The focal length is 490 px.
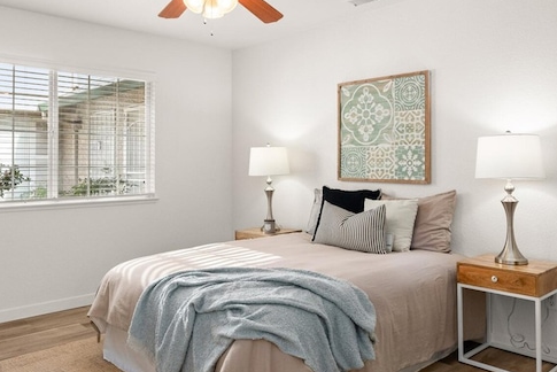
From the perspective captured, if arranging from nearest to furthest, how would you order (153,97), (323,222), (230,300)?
(230,300), (323,222), (153,97)

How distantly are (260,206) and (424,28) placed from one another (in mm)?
2428

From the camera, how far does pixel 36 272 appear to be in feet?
13.5

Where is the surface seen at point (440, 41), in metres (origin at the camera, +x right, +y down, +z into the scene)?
(1.21, -1.08, 3.72)

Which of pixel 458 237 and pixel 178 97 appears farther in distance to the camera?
pixel 178 97

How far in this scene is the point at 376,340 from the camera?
2505 mm

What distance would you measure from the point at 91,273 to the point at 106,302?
1.58m

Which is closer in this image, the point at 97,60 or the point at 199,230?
the point at 97,60

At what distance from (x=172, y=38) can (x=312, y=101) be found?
1.59 meters

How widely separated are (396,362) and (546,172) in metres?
1.59

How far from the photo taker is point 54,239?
13.9 ft

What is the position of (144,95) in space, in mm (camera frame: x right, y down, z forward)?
(-1345, -901, 4862)

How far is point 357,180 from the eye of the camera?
14.0ft

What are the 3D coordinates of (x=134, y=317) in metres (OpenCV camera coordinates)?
(-0.77, 0.71, 2.62)

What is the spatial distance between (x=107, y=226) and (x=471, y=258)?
3.15 meters

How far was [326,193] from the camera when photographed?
4173 millimetres

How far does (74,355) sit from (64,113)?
85.2 inches

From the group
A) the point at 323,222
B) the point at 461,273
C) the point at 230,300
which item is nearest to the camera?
the point at 230,300

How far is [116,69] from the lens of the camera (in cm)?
457

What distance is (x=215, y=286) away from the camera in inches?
98.2

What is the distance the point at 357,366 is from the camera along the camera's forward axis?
229 centimetres

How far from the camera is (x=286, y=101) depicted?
494 centimetres

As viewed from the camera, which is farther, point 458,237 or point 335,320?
point 458,237
